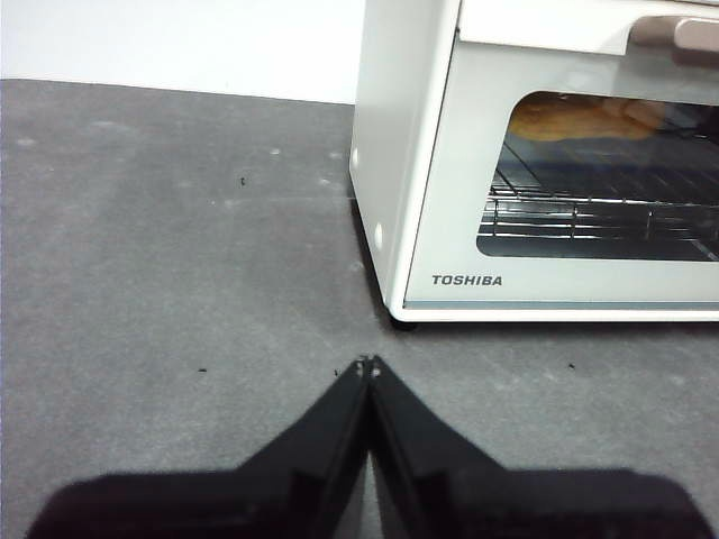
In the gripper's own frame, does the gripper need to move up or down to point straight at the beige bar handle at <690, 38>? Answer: up
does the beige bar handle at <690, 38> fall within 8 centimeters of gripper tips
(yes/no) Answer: no
